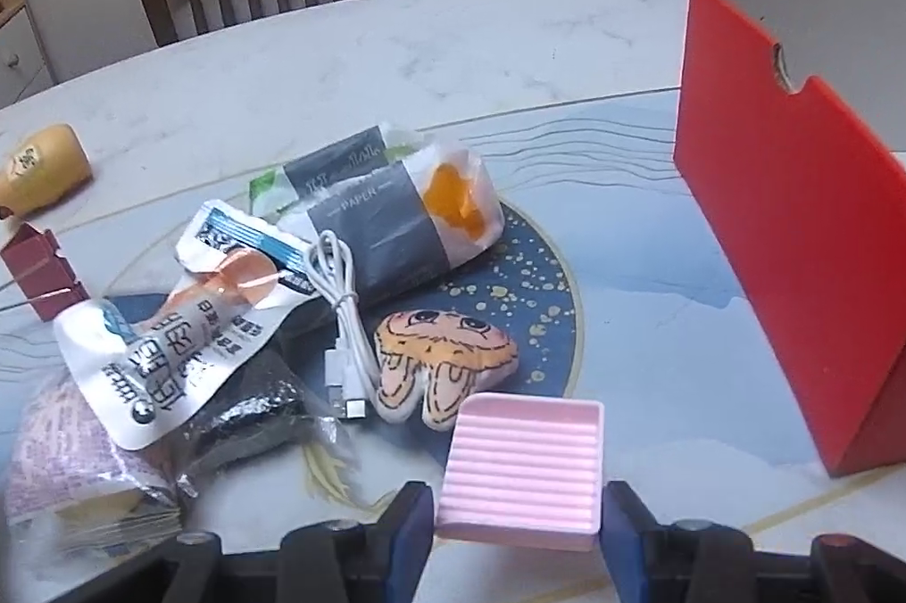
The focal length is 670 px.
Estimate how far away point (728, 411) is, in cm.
24.2
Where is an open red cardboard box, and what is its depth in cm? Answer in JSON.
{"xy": [892, 285], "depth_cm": 16.8}
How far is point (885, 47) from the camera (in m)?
0.307
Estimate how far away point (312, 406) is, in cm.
23.0
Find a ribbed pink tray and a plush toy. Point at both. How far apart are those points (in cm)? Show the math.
Ribbed pink tray: at (526, 477), depth: about 16.1 cm
Plush toy: at (441, 370), depth: about 22.4 cm
Offset in the image plane: about 3.7 cm
Depth offset = 22.4 - 16.1 = 6.3 cm
Distance = sqrt(offset in the image plane^2 + depth offset^2) = sqrt(3.7^2 + 6.3^2) = 7.3 cm
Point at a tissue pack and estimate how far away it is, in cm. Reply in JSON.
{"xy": [392, 218], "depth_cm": 27.0}
